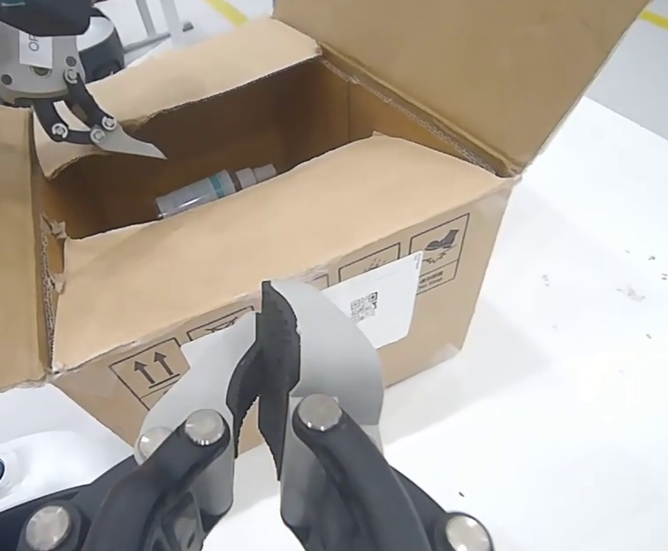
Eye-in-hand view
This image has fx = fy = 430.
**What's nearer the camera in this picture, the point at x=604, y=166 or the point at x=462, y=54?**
the point at x=462, y=54

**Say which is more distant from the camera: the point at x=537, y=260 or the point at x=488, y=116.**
the point at x=537, y=260

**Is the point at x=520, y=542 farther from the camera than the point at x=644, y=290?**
no

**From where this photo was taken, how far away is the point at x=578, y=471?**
27.8 cm

